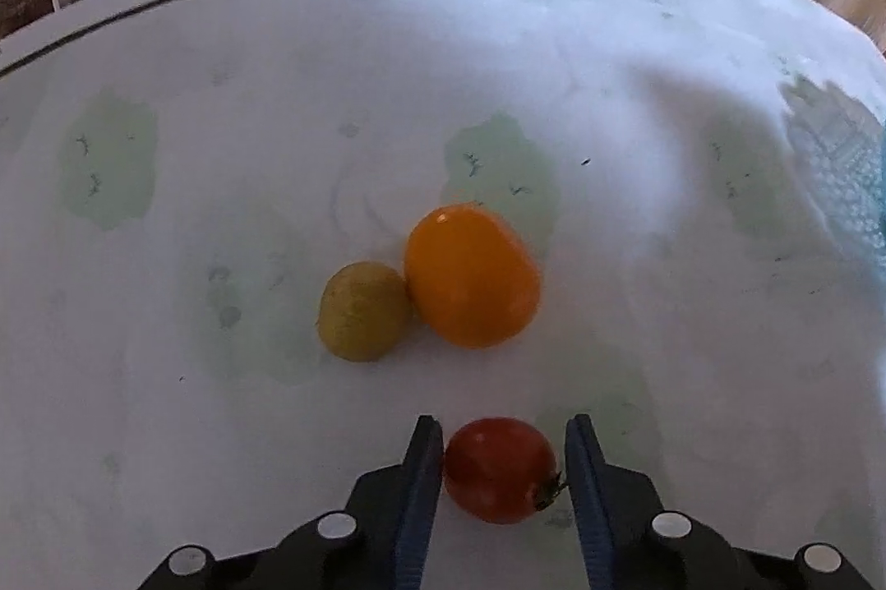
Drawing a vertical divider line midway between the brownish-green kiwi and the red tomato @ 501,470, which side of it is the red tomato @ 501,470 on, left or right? right
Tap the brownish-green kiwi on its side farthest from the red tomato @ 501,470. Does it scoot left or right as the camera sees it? right
